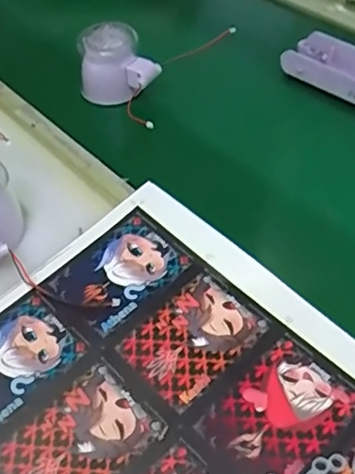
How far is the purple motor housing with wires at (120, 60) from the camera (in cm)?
52.6
